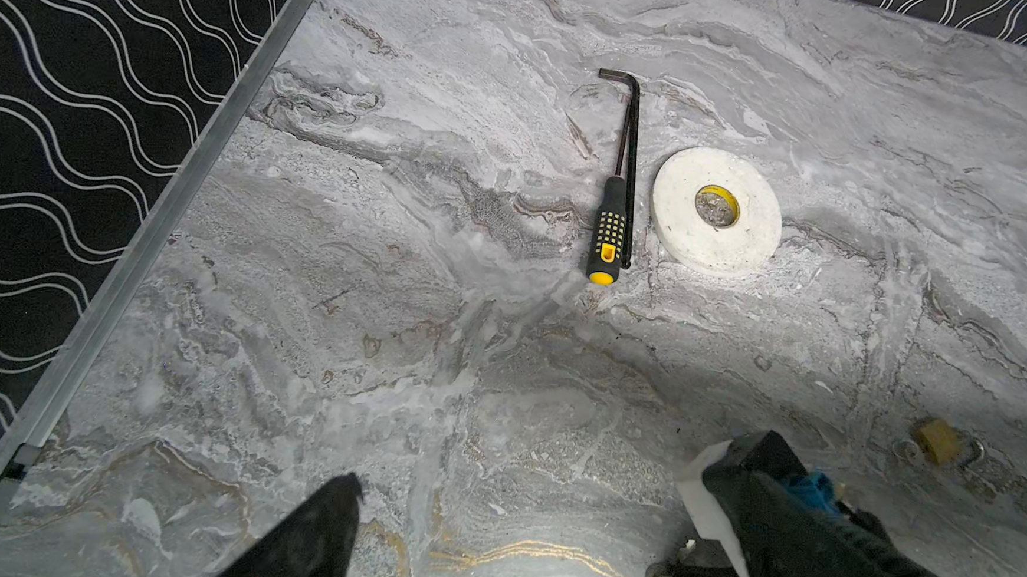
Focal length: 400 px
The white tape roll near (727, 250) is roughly 11.7 cm across.
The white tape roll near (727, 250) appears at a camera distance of 33.6 cm.
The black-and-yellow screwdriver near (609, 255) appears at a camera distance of 30.2 cm.
